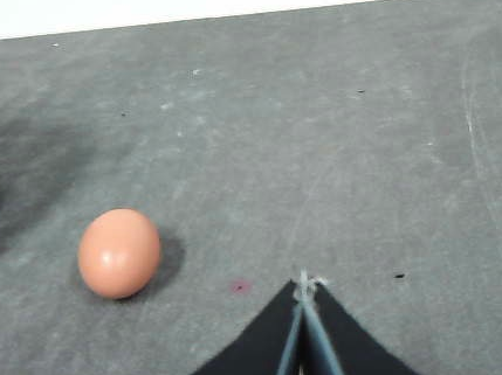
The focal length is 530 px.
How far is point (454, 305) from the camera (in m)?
0.271
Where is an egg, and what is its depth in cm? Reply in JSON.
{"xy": [118, 247], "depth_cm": 28.3}
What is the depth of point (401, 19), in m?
0.649
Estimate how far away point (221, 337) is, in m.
0.268
